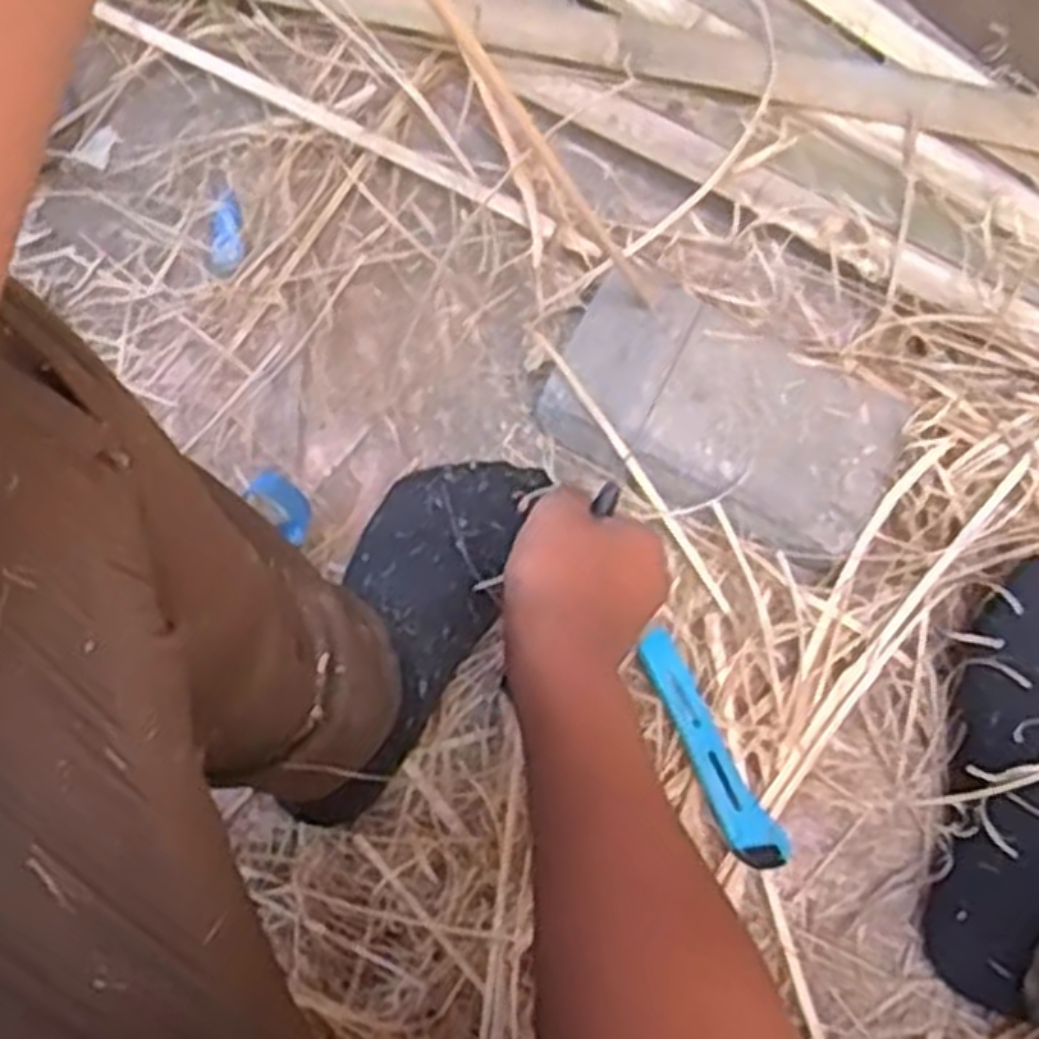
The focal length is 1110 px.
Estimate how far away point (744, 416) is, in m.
0.66
